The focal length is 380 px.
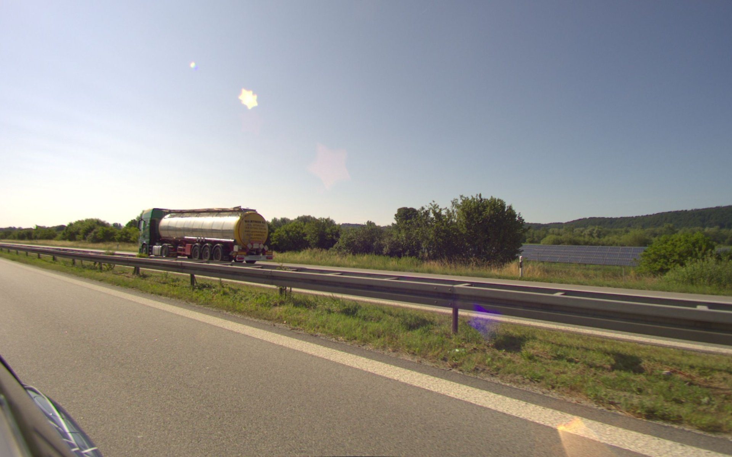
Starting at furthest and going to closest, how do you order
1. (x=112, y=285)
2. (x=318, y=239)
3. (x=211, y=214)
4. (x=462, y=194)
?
(x=318, y=239), (x=462, y=194), (x=211, y=214), (x=112, y=285)

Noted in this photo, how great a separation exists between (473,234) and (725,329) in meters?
24.2

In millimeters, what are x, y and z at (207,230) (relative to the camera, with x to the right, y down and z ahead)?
(-9497, 170, 23566)

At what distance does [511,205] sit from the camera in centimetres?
2719

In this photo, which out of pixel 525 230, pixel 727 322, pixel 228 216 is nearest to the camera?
pixel 727 322

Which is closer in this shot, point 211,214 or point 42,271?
point 42,271

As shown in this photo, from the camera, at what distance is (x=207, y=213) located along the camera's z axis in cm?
2496

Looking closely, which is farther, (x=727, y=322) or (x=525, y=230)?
(x=525, y=230)

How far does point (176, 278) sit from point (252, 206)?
873 centimetres

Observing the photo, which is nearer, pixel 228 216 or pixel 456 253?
pixel 228 216

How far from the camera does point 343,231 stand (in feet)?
133

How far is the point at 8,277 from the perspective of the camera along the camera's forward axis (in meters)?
13.7

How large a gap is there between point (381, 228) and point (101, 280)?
2468 centimetres

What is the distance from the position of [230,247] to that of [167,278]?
29.9 ft

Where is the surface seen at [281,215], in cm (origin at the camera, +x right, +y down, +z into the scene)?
(-437, -64, 2125)

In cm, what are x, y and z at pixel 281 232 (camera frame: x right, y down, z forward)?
(-435, 27, 2085)

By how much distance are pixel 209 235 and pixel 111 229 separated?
70.0 m

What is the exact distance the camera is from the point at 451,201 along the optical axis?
94.8ft

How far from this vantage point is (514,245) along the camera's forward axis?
26.1 meters

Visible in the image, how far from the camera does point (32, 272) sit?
15.8 m

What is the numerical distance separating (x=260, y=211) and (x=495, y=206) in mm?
15608

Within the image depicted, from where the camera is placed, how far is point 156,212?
93.4ft

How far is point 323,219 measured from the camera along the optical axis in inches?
1584
